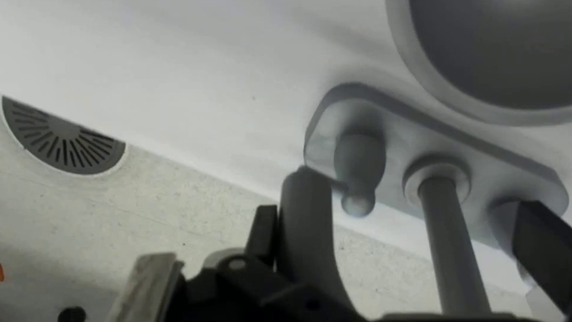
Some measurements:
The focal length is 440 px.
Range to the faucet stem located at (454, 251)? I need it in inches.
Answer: 8.0 inches
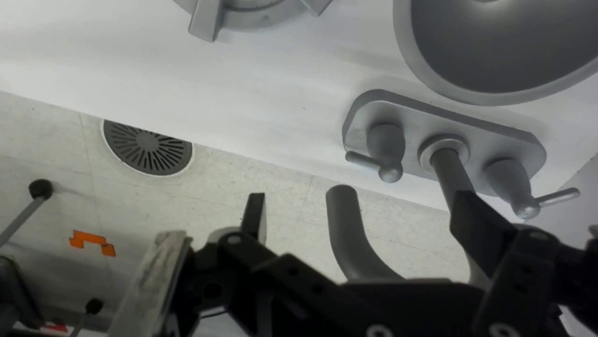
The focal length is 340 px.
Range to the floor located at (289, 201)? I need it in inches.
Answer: 43.1 inches
